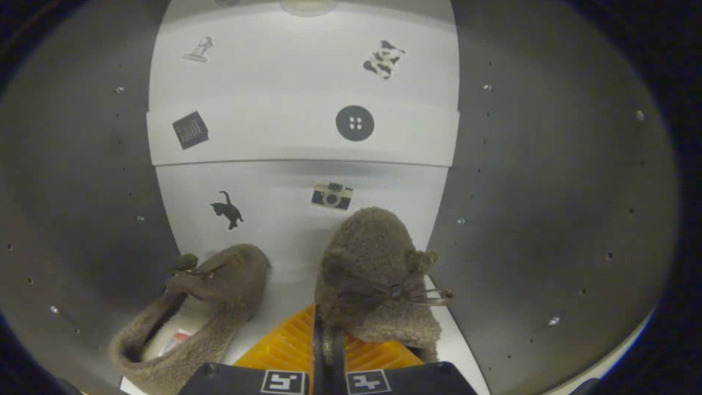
> distance camera the white shoe cabinet seen at (303, 91)
A rough figure will do.
The camera is 211 mm from the white shoe cabinet seen at (303, 91).
> distance camera the button seen at (355, 123)
A rough figure will do.
The camera is 231 mm from the button seen at (355, 123).
> distance camera the black cat seen at (226, 209)
A rough figure will do.
The camera is 246 mm from the black cat seen at (226, 209).
> distance camera the point at (366, 352)
A rough figure will do.
The camera is 86 mm from the point at (366, 352).
> distance camera the point at (459, 298)
A rough figure will do.
The camera is 223 mm from the point at (459, 298).
> distance camera the point at (224, 374)
A rough figure will do.
The camera is 51 mm from the point at (224, 374).
> How far is the point at (188, 158) from where the picture was taken? A rough figure will do.
The point at (188, 158) sits about 214 mm away.
> ok so the point at (398, 86) and the point at (485, 322), which one is further away from the camera in this shot
The point at (398, 86) is farther.
